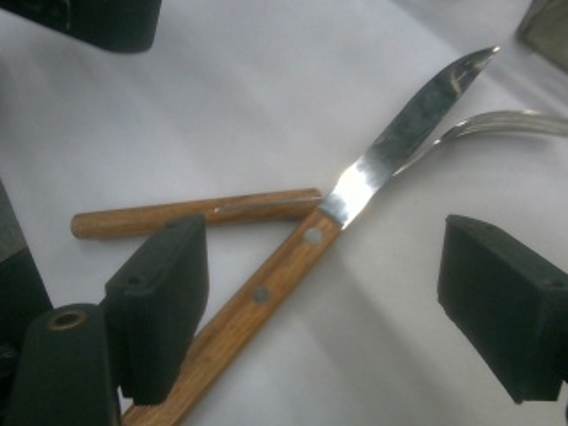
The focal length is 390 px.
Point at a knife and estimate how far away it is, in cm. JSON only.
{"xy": [222, 339], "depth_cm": 12.9}
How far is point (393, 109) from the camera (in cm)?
17.7
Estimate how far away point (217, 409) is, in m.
0.13
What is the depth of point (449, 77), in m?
0.16
